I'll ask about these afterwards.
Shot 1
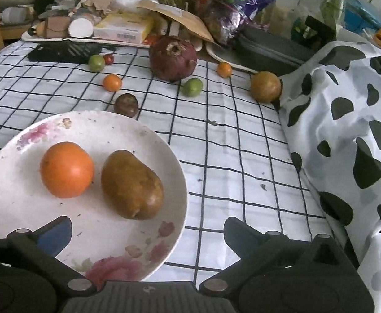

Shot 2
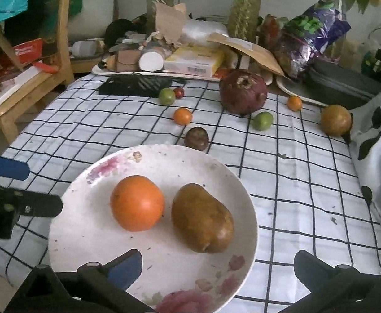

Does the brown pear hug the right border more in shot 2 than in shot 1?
Yes.
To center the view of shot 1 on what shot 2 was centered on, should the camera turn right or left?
Left.
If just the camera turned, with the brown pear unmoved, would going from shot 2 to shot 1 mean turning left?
No.
